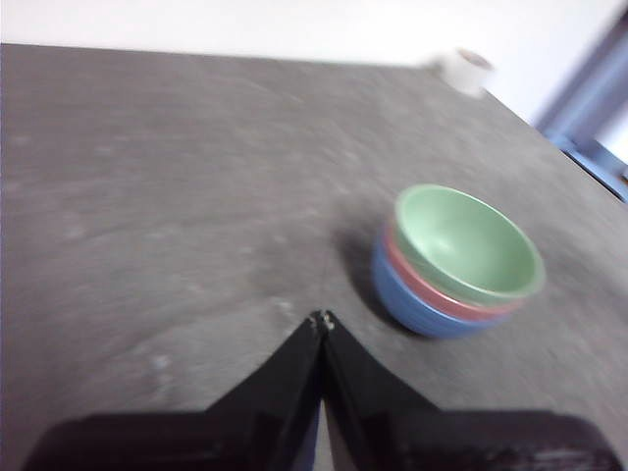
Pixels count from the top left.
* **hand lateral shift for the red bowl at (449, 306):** Right by 4.4 inches.
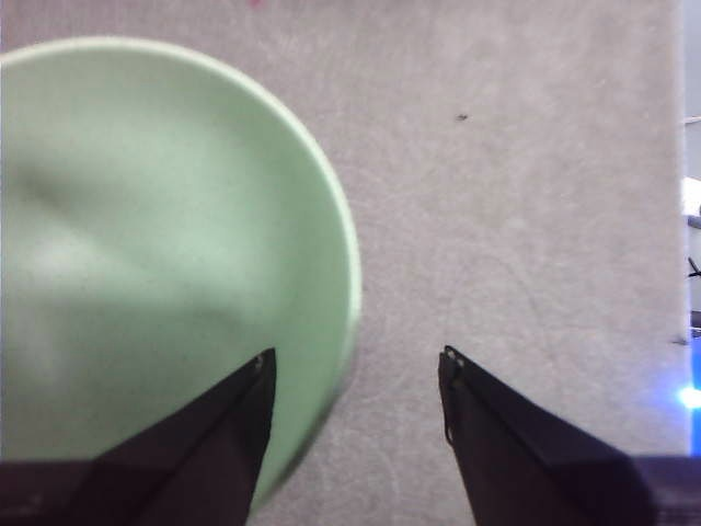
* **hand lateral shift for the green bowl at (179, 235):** Left by 3.0 inches.
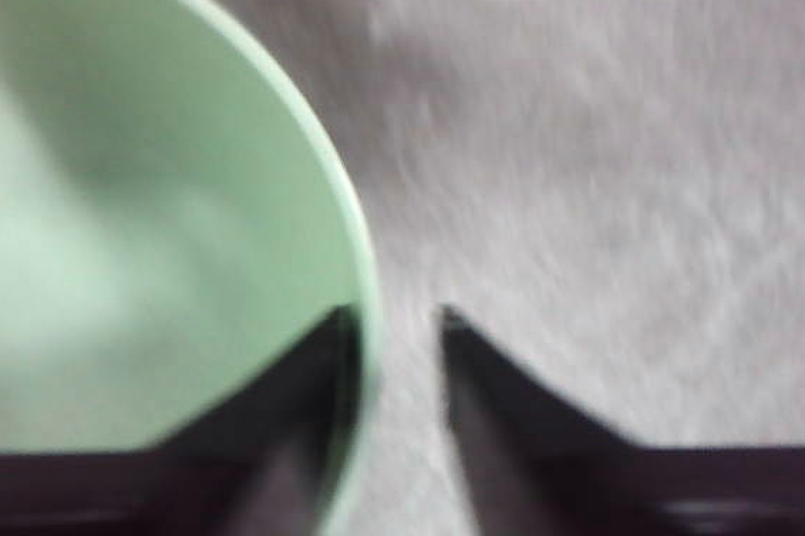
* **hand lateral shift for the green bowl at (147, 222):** Left by 2.7 inches.
